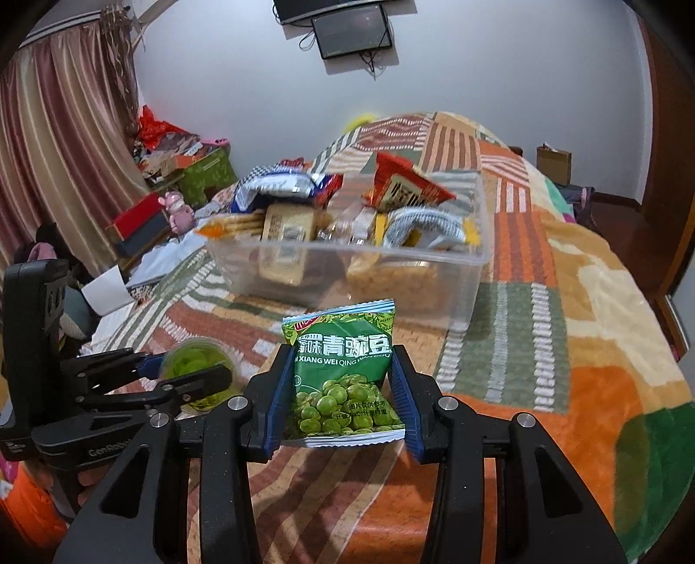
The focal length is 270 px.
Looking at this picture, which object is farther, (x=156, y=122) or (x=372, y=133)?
(x=156, y=122)

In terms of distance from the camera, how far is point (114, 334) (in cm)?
29.1

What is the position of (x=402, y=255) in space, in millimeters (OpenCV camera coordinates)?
(40, -20, 166)

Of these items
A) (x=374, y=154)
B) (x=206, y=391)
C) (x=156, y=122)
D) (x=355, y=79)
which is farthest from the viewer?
(x=156, y=122)

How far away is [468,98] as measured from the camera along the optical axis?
109.6 centimetres

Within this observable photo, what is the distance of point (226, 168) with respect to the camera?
163.5cm

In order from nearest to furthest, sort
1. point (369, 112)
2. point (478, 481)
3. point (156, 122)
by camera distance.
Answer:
point (478, 481) → point (369, 112) → point (156, 122)

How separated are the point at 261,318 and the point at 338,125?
1547 mm

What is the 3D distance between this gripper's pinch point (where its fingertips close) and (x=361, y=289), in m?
0.088

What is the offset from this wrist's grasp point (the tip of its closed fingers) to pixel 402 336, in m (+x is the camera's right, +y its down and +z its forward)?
(0.047, 0.000, 0.070)

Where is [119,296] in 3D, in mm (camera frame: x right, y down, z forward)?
(-696, 25, 638)

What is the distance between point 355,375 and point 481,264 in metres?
0.102

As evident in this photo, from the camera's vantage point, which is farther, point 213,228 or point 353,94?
point 353,94

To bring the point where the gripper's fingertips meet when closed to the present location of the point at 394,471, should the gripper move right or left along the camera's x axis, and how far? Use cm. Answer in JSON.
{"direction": "right", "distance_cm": 2.8}

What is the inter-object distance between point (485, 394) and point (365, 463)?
0.084 meters

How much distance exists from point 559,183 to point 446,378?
1.498m

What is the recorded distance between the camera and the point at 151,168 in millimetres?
1381

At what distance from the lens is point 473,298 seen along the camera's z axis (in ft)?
0.551

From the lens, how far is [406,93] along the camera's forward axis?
1186mm

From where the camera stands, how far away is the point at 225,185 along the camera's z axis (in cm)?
163.6

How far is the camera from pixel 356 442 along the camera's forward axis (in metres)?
0.081

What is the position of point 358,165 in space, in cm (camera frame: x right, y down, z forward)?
(3.9, -25.4, 51.5)

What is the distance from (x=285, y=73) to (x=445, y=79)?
3.058 ft

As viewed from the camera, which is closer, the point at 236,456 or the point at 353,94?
the point at 236,456

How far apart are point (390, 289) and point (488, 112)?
5.209 ft

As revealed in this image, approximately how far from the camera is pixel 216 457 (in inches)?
2.07

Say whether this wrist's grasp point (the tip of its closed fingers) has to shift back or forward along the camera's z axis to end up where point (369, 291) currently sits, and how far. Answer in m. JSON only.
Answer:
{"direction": "forward", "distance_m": 0.077}
